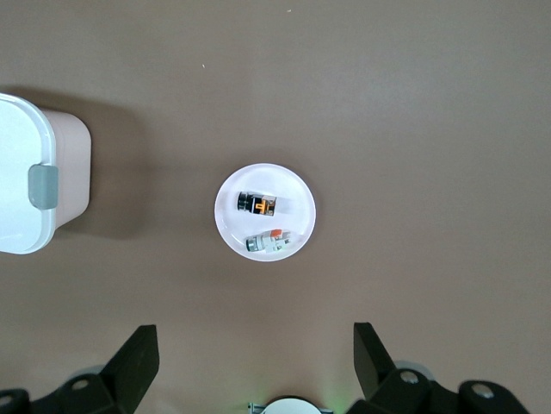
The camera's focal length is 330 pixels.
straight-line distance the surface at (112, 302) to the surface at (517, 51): 87.6 centimeters.
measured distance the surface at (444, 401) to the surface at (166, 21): 63.5 centimeters.
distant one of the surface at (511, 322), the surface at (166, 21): The surface at (511, 322).
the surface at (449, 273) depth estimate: 62.5 centimeters.
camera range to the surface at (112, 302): 70.0 centimeters.
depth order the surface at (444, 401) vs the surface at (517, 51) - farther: The surface at (517, 51).
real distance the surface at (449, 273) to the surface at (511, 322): 16.1 centimeters.
